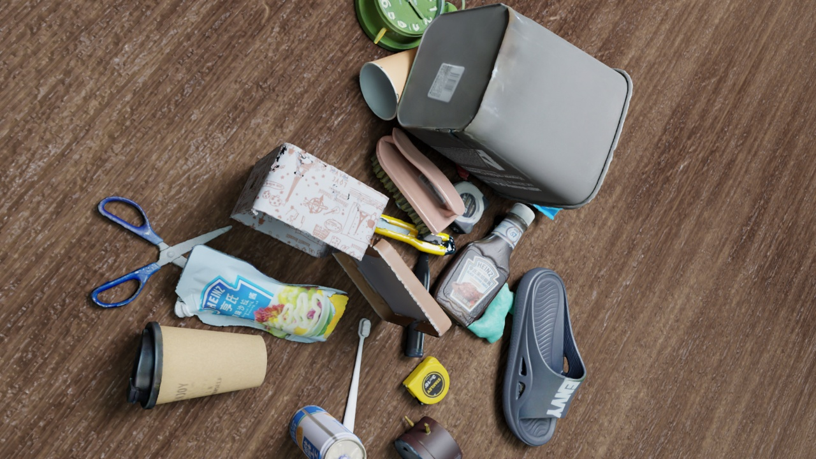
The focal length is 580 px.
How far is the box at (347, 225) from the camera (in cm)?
68.4
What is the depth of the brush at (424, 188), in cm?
77.1
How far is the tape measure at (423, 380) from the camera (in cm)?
81.1
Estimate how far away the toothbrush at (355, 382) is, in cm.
77.1
